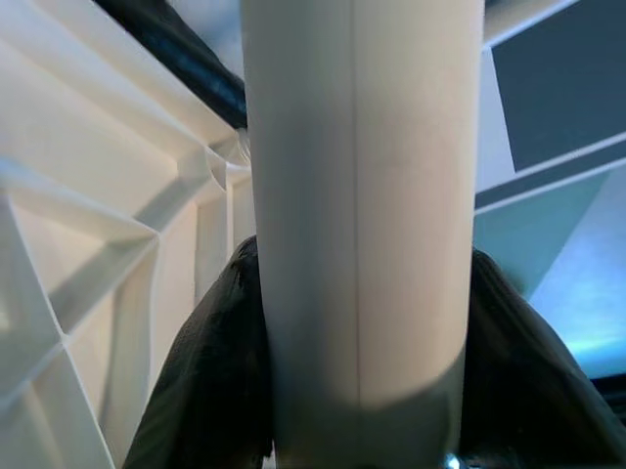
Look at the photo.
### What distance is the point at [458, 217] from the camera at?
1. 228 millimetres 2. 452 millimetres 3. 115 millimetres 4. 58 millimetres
4. 58 millimetres

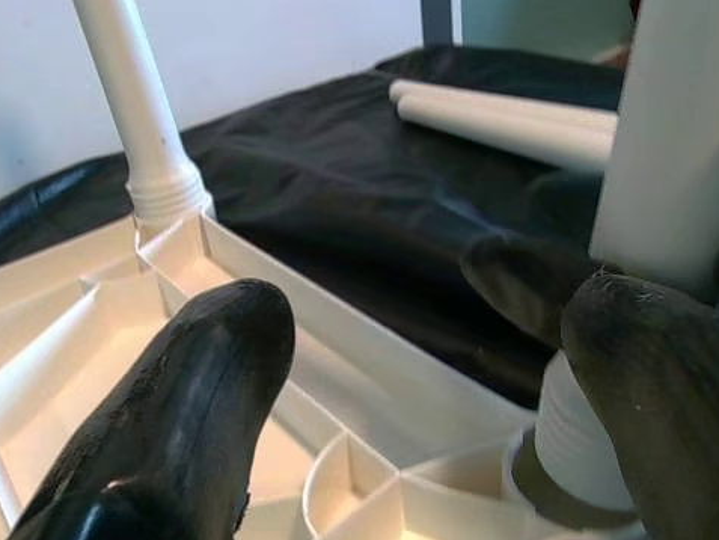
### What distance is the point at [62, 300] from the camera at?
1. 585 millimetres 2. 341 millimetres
2. 341 millimetres

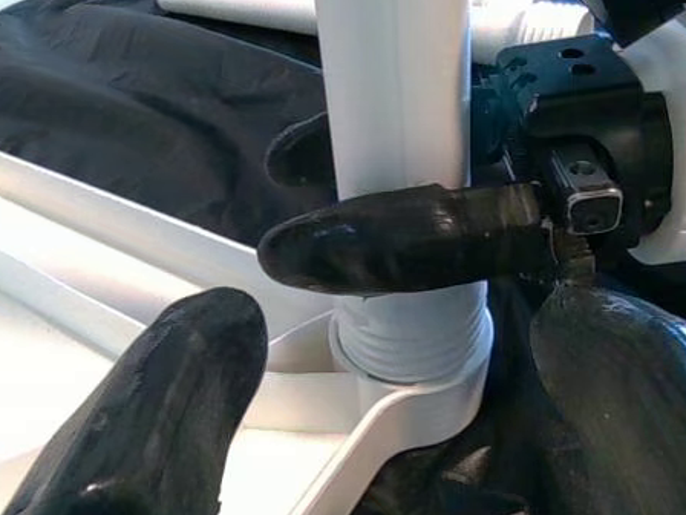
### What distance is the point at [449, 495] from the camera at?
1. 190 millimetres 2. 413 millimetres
1. 190 millimetres

